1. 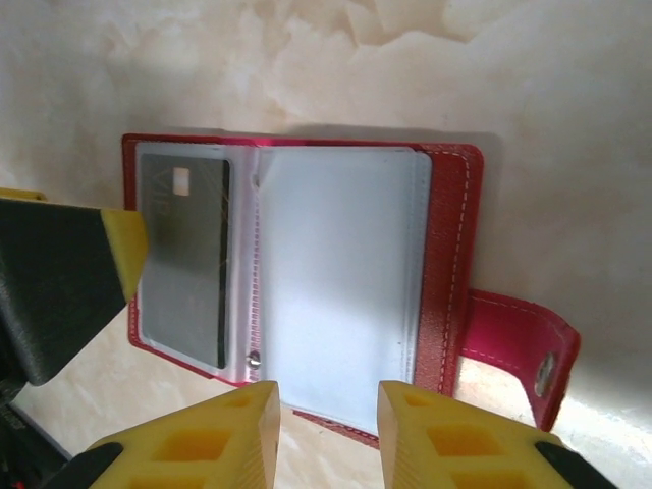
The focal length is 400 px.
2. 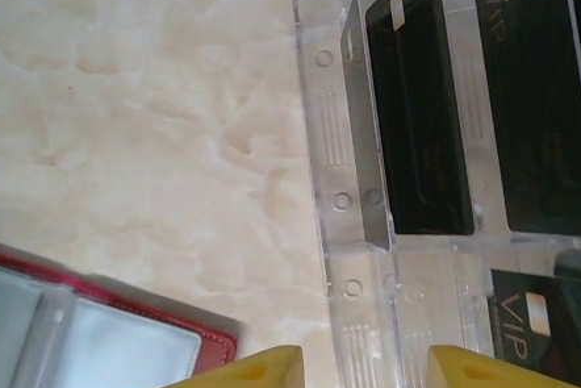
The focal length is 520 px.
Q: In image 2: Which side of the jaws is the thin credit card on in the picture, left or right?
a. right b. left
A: a
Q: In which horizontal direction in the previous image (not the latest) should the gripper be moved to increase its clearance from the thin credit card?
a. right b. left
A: a
